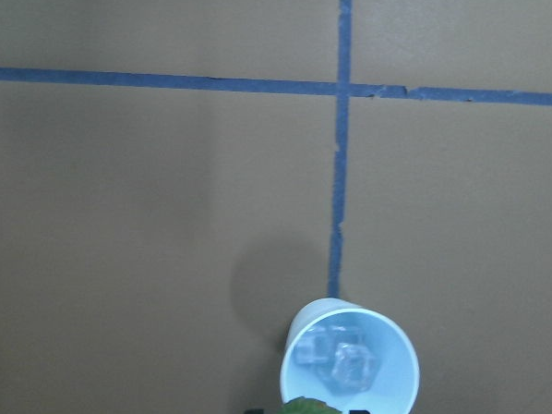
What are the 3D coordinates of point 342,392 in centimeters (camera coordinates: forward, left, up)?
(29.7, -4.6, -12.8)

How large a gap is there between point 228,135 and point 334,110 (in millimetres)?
82

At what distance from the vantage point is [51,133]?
1.041ft

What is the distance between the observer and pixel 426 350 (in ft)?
1.067

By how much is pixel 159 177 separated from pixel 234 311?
114 mm

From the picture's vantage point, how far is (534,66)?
330mm

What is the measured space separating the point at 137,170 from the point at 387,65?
20.5 centimetres

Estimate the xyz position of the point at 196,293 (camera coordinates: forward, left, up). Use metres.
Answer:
(0.320, 0.059, -0.064)

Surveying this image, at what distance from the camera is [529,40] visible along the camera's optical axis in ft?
1.083

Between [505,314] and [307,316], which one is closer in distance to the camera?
[307,316]

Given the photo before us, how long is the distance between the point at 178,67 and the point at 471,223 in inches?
9.86

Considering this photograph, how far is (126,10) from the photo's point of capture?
0.320 m

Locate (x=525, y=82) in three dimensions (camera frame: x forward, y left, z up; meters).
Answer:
(0.330, -0.193, 0.096)

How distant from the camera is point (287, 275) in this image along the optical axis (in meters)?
0.322

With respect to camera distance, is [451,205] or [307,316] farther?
[451,205]

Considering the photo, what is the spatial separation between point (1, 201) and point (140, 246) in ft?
0.351

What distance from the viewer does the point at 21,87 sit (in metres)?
0.317

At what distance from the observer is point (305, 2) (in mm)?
325

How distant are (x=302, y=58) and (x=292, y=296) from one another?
0.179m

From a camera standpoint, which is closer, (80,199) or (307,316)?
(307,316)

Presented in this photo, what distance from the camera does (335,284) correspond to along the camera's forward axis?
0.323 m
